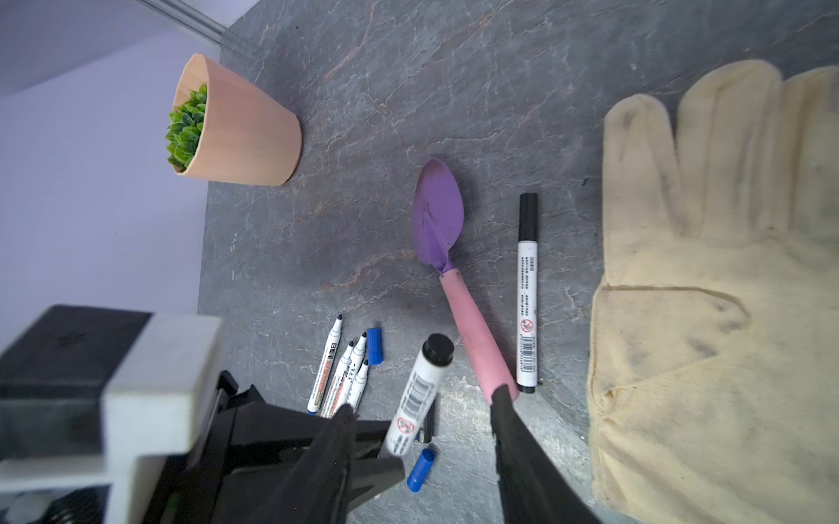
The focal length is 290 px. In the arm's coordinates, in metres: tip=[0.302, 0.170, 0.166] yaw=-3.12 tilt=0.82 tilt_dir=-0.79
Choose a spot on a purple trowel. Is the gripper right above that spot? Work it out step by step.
Purple trowel: pixel (438, 202)
Spot straight below the gripper: (543, 341)
Gap right in the picture ≈ -0.073 m
Gap up in the picture ≈ 0.104 m
Picture right, in the arm's axes = (cos(yaw), sin(yaw)) = (cos(-3.12), sin(-3.12)) = (-1.000, -0.022)
Picture up, in the arm's axes = (-sin(yaw), cos(yaw)) = (0.022, -1.000)
Move = gap right · picture right + gap up · picture up = -0.073 · (-1.000, -0.022) + 0.104 · (0.022, -1.000) = (0.075, -0.102) m
Goal = tip + move = (0.302, 0.170) + (0.075, -0.102) = (0.377, 0.068) m
Length of the move = √(0.075² + (-0.102)²) = 0.127 m
Lined up (within 0.02 m)? 0.127 ≥ 0.02, so no
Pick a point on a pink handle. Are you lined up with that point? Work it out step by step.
Pink handle: pixel (490, 368)
Spot straight below the gripper: (543, 341)
Gap right in the picture ≈ -0.031 m
Gap up in the picture ≈ -0.017 m
Picture right, in the arm's axes = (cos(yaw), sin(yaw)) = (cos(-3.12), sin(-3.12)) = (-1.000, -0.022)
Picture up, in the arm's axes = (-sin(yaw), cos(yaw)) = (0.022, -1.000)
Move = gap right · picture right + gap up · picture up = -0.031 · (-1.000, -0.022) + (-0.017) · (0.022, -1.000) = (0.031, 0.018) m
Goal = tip + move = (0.302, 0.170) + (0.031, 0.018) = (0.333, 0.188) m
Length of the move = √(0.031² + 0.018²) = 0.036 m
Lined up (within 0.02 m)? 0.036 ≥ 0.02, so no
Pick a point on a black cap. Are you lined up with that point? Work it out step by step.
Black cap: pixel (528, 201)
Spot straight below the gripper: (543, 341)
Gap right in the picture ≈ -0.003 m
Gap up in the picture ≈ 0.097 m
Picture right, in the arm's axes = (cos(yaw), sin(yaw)) = (cos(-3.12), sin(-3.12)) = (-1.000, -0.022)
Picture up, in the arm's axes = (-sin(yaw), cos(yaw)) = (0.022, -1.000)
Move = gap right · picture right + gap up · picture up = -0.003 · (-1.000, -0.022) + 0.097 · (0.022, -1.000) = (0.005, -0.097) m
Goal = tip + move = (0.302, 0.170) + (0.005, -0.097) = (0.307, 0.073) m
Length of the move = √(0.005² + (-0.097)²) = 0.097 m
Lined up (within 0.02 m)? 0.097 ≥ 0.02, so no
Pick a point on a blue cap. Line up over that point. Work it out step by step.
Blue cap: pixel (424, 464)
Spot straight below the gripper: (543, 341)
Gap right in the picture ≈ -0.103 m
Gap up in the picture ≈ -0.110 m
Picture right, in the arm's axes = (cos(yaw), sin(yaw)) = (cos(-3.12), sin(-3.12)) = (-1.000, -0.022)
Picture up, in the arm's axes = (-sin(yaw), cos(yaw)) = (0.022, -1.000)
Move = gap right · picture right + gap up · picture up = -0.103 · (-1.000, -0.022) + (-0.110) · (0.022, -1.000) = (0.101, 0.112) m
Goal = tip + move = (0.302, 0.170) + (0.101, 0.112) = (0.403, 0.282) m
Length of the move = √(0.101² + 0.112²) = 0.151 m
Lined up already (within 0.02 m)? 0.151 ≥ 0.02, so no
